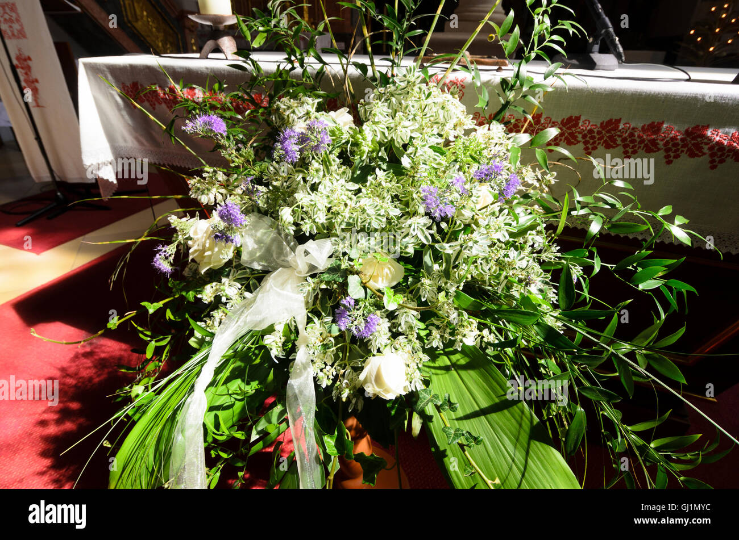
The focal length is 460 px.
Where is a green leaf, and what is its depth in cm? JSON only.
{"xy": [492, 424], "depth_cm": 65.5}
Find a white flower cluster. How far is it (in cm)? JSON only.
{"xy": [399, 204], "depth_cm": 67.9}
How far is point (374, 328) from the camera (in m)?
0.623
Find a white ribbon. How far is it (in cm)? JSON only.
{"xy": [260, 317], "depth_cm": 64.6}
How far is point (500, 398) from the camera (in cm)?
66.1
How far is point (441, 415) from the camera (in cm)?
66.6
